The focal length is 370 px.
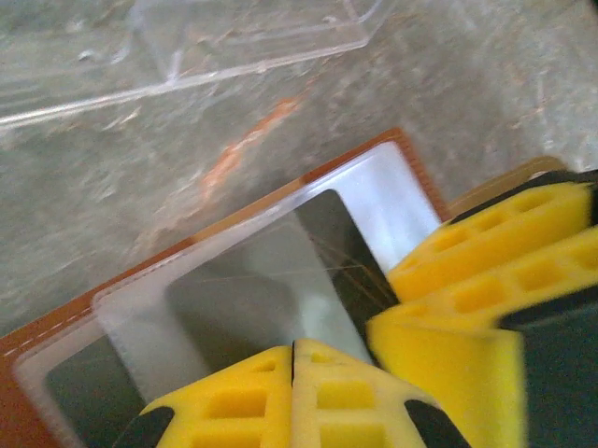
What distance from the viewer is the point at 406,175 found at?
15.3 centimetres

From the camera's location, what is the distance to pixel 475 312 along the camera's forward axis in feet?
0.253

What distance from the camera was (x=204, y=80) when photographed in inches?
4.68

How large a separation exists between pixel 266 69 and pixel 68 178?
77mm

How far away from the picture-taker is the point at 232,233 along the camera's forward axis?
0.350 ft

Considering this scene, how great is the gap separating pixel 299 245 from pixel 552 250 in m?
0.064

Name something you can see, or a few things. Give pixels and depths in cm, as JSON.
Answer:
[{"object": "holder", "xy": [187, 47], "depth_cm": 11.8}]

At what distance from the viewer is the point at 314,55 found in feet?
0.484

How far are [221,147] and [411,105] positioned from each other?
0.334 ft

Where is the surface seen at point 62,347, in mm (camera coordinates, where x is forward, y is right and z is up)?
(82, -53, -28)

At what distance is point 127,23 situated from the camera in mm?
109

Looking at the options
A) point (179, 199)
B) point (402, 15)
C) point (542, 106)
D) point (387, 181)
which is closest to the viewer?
point (179, 199)

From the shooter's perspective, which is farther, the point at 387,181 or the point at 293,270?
the point at 387,181

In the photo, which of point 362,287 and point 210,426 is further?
point 362,287

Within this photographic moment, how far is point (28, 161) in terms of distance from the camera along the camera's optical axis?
8.9 cm

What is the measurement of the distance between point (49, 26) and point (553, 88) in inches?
12.23

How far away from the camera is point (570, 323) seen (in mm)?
62

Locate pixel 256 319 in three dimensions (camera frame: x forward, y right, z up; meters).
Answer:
(0.100, -0.010, -0.026)
